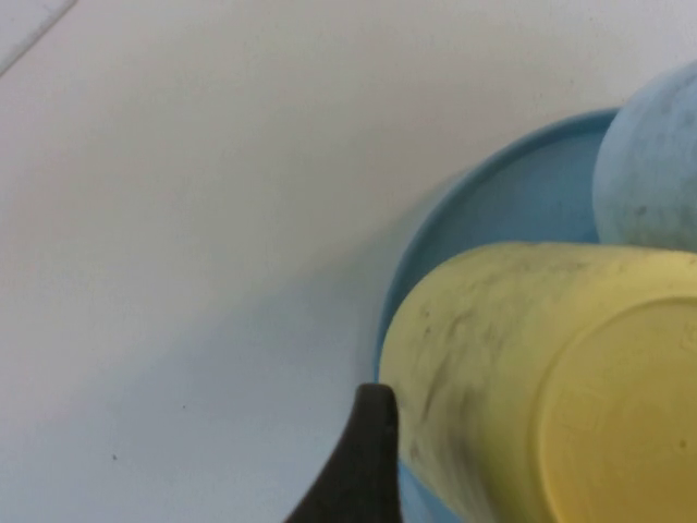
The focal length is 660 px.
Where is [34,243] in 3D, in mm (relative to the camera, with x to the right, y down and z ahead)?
(-127, -11, 271)

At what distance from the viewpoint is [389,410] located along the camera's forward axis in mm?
100

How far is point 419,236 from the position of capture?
249 millimetres

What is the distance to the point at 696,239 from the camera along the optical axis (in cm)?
17.4

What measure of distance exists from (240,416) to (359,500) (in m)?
0.196

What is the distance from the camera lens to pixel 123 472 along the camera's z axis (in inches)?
10.54

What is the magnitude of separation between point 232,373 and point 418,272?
0.085 metres

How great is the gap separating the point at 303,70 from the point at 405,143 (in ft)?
0.167

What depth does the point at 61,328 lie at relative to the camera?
0.270 m

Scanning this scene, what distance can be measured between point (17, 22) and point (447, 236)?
0.625ft

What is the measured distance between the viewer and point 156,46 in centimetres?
26.8

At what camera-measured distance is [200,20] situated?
268 millimetres

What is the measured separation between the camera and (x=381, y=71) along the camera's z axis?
0.265 m

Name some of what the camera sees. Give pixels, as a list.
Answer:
- yellow cup [545, 381]

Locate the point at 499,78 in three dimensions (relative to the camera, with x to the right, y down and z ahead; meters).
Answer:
(0.061, -0.076, 0.262)
